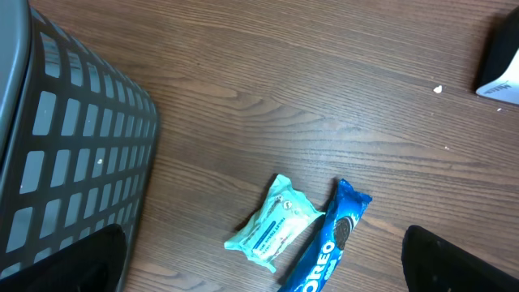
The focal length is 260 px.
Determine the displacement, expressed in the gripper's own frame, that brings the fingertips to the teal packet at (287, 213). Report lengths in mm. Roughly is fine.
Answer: right 36, down 166 and forward 210
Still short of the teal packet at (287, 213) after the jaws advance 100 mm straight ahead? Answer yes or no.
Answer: Yes.
